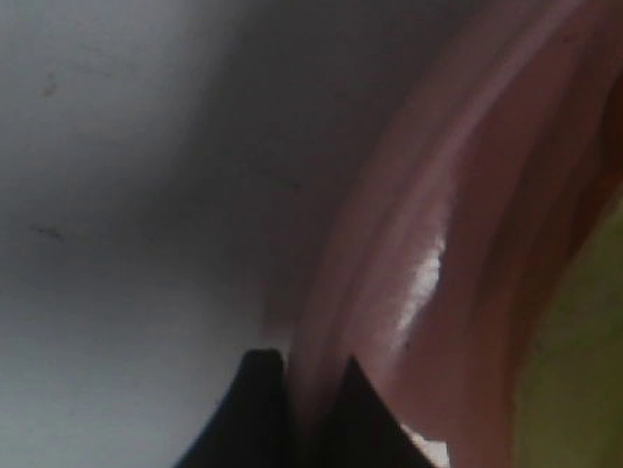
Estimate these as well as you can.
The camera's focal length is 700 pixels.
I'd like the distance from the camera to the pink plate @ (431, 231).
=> Roughly 11.1 centimeters from the viewpoint.
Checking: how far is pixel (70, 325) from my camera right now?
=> 13.4 centimeters.
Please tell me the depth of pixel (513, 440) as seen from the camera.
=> I'd say 12.5 centimeters.
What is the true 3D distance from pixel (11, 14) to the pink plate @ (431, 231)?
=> Approximately 7.3 centimeters.
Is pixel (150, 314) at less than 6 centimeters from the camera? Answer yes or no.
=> No.
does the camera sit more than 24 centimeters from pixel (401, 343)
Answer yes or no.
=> No.
